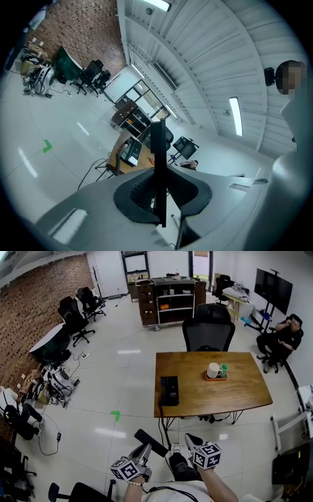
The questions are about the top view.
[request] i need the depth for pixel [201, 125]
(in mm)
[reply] 3309 millimetres.
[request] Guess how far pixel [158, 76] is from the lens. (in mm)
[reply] 2591 millimetres.
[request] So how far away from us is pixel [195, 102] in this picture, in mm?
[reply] 2569 millimetres.
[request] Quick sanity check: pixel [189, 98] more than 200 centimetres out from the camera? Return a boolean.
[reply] True
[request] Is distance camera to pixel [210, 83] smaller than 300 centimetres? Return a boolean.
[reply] True
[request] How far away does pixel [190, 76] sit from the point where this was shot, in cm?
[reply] 166 centimetres.
